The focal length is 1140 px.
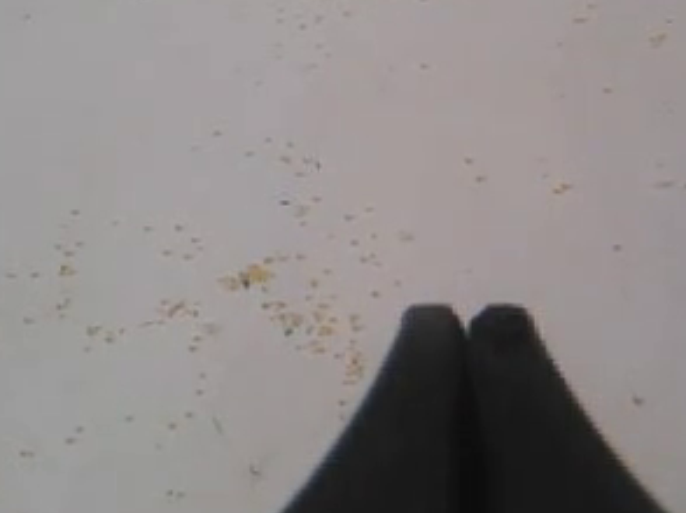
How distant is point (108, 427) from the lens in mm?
298

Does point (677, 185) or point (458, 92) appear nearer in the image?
point (677, 185)

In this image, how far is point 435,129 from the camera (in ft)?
1.08

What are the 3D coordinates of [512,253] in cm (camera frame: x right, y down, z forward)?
(4.3, -0.1, 29.3)

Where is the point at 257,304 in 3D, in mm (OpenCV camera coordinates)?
(-22, 12, 308)

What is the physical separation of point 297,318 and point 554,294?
0.07m

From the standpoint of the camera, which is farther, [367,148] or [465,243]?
[367,148]

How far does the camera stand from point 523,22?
348 mm

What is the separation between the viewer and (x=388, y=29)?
0.36 m

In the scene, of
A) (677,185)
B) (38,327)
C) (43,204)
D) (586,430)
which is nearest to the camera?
(586,430)

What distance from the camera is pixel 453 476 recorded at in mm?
89

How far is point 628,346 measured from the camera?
0.27 m

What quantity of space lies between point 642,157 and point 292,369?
0.347 ft

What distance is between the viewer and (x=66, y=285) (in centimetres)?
33.5

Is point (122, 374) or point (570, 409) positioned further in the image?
point (122, 374)

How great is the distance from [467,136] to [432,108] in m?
0.02

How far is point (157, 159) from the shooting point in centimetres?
35.9

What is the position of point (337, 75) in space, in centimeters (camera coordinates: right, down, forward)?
(-0.2, -5.6, 35.9)

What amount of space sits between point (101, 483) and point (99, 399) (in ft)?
0.08

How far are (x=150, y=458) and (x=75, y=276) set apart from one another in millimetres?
70

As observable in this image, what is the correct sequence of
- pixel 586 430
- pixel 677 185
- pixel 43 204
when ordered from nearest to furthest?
pixel 586 430 → pixel 677 185 → pixel 43 204

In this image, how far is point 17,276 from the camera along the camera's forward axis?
0.34 m
